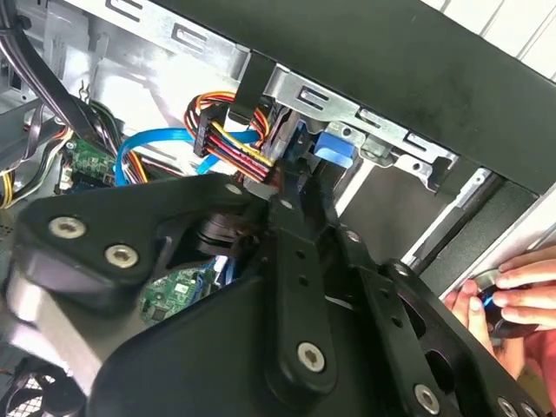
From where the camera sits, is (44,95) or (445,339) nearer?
(445,339)

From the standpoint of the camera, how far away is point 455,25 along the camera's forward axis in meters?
0.110

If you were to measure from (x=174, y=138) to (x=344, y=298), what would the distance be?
131mm

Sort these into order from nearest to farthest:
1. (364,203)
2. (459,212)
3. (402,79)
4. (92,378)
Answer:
(92,378) → (402,79) → (459,212) → (364,203)

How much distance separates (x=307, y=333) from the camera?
6.7 centimetres

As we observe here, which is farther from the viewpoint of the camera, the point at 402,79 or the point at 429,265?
the point at 429,265

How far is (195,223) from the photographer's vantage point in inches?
3.86

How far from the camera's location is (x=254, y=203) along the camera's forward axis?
0.112 meters

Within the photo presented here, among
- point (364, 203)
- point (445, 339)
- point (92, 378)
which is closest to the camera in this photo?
point (92, 378)

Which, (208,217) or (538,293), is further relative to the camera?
(538,293)

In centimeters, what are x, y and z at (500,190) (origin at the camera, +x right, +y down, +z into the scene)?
(9.3, -0.7, 14.1)

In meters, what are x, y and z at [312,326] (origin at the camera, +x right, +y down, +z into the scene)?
(0.007, 0.024, 0.069)

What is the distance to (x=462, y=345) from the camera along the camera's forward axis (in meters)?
0.091

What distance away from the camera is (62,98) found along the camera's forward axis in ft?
0.568

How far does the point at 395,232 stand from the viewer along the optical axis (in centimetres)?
21.6

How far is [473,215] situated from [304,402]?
0.124m

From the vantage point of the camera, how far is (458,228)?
153 millimetres

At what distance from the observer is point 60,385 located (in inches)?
13.25

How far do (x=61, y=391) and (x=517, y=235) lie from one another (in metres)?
0.496

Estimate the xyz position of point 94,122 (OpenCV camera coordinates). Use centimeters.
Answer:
(-11.5, -5.4, 21.6)

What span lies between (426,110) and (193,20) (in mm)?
86

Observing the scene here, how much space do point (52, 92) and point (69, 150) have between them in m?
0.151

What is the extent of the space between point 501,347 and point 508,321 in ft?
0.171
